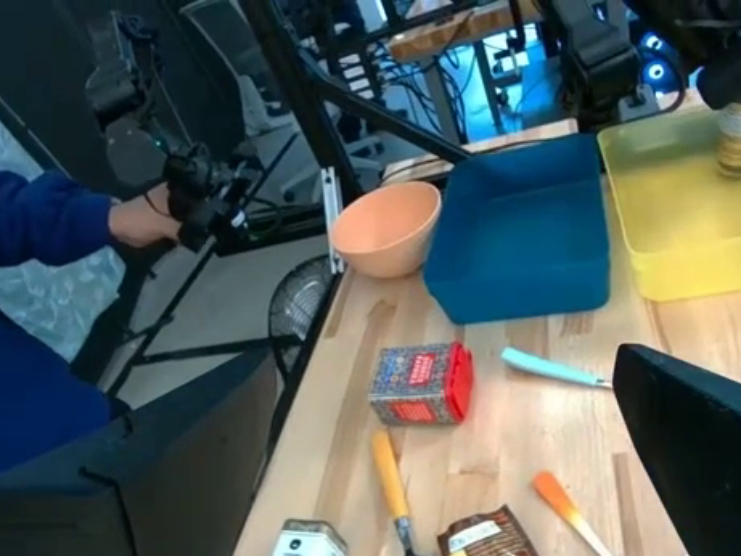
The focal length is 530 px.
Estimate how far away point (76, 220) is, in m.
0.579
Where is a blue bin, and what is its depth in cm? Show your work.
Location: (487, 248)
Endpoints: (434, 239), (605, 219)
Apparent size = sqrt((605 - 434)^2 + (239 - 219)^2) = 172 px
Actual size: about 20.5 cm
Depth = focal length * actual size / apparent size = 530 * 20.5 / 172 = 63.2 cm
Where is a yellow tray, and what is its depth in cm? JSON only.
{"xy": [706, 227], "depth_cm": 54.6}
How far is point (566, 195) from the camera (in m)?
0.683
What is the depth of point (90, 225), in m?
0.586
